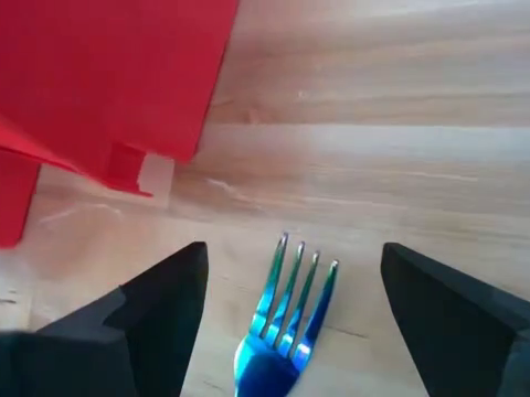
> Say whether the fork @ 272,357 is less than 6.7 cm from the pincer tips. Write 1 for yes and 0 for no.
1
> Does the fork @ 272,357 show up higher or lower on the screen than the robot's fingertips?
lower
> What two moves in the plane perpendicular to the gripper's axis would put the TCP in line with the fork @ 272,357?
left by 0.8 cm, then down by 4.7 cm
